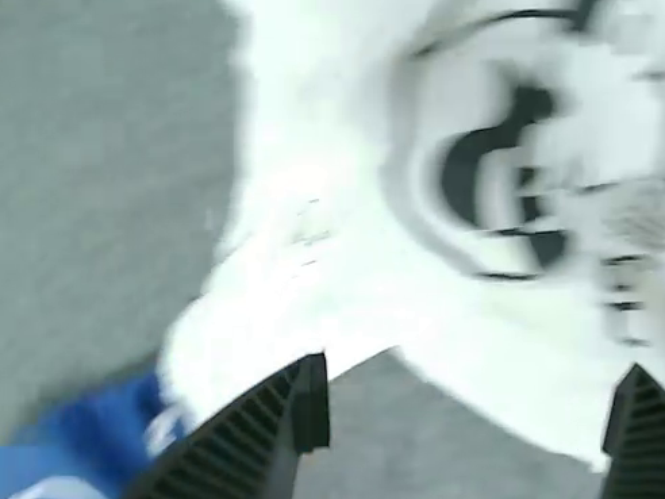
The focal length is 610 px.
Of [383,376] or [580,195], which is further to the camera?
[383,376]

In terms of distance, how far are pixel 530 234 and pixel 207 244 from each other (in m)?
0.159

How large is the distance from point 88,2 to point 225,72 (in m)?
0.091

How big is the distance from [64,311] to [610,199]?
0.945 feet

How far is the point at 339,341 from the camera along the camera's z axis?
290 millimetres

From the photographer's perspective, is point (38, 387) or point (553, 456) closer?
point (553, 456)

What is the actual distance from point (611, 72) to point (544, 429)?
0.496 ft

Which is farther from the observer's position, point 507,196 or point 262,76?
point 262,76

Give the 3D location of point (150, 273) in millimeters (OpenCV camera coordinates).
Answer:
(-96, 13, 328)

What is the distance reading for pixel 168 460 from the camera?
0.097 metres

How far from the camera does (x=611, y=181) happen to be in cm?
24.7

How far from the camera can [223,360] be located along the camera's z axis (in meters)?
0.312

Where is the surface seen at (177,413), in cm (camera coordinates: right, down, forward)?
(-8.1, 8.6, 32.0)

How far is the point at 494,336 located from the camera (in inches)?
10.44

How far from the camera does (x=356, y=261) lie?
287 mm

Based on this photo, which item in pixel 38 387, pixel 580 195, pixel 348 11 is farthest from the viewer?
pixel 38 387

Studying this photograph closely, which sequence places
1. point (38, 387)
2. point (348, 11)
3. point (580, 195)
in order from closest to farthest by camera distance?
1. point (580, 195)
2. point (348, 11)
3. point (38, 387)

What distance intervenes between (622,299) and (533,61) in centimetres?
10.6

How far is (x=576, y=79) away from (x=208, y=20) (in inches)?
6.98

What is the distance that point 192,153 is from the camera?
31.7cm

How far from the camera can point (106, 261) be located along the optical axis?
0.338 metres

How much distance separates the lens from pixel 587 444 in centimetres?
25.3

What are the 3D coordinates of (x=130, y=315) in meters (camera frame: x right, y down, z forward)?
(-0.109, 0.036, 0.333)
